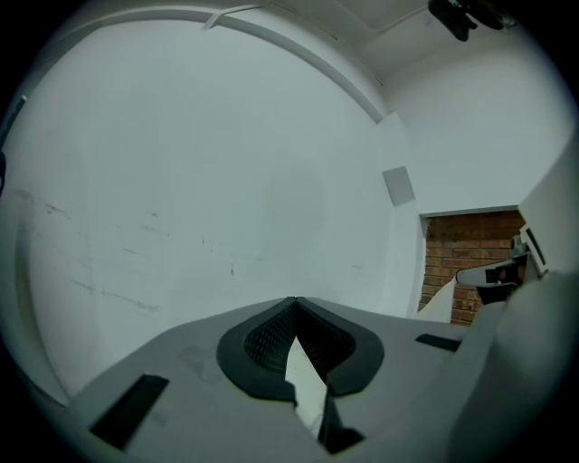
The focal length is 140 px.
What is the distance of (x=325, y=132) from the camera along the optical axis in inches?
18.08

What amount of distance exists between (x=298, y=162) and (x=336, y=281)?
0.42m

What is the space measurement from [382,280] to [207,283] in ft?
2.56

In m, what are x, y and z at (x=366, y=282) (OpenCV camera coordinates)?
(0.342, 0.229, 0.552)

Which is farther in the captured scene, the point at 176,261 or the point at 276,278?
the point at 276,278

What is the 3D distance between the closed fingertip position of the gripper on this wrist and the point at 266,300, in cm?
25.4

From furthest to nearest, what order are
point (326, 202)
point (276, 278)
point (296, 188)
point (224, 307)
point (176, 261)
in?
point (326, 202), point (296, 188), point (276, 278), point (224, 307), point (176, 261)

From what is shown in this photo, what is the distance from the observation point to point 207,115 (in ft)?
0.83

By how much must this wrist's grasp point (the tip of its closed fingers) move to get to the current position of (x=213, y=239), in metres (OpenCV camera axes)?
(-0.176, -0.038, 0.160)

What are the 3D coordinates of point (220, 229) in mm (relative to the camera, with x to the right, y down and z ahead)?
(-155, -6, 278)

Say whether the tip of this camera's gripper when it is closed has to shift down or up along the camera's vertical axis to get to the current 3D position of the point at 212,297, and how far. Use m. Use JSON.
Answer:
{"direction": "down", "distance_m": 0.092}

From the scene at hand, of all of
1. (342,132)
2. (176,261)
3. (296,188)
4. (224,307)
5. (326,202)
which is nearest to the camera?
(176,261)

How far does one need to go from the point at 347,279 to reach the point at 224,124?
636mm

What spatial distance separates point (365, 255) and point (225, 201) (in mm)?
568

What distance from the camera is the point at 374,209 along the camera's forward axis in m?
0.60

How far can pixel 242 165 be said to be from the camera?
30.5cm

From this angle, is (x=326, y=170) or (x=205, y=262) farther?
(x=326, y=170)

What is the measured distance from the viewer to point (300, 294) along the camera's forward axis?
37.4 centimetres

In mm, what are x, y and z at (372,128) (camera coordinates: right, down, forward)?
(540, -690, 703)

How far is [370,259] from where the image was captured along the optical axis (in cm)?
56.8

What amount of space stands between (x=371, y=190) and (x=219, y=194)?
2.130ft

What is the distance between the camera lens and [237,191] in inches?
11.79

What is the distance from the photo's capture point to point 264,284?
0.32m

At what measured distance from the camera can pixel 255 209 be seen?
0.32 meters

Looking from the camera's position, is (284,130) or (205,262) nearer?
(205,262)

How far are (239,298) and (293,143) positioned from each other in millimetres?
462

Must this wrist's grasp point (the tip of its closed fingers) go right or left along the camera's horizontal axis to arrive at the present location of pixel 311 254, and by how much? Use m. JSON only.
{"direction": "right", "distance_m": 0.053}
